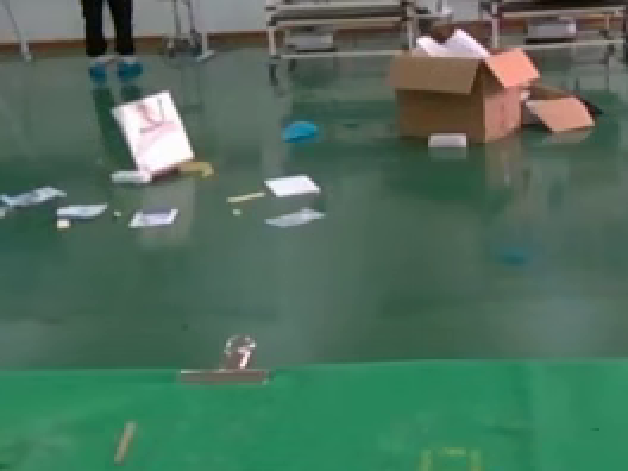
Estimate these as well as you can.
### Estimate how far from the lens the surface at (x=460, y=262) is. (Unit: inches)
127.8

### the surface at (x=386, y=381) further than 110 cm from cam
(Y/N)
N

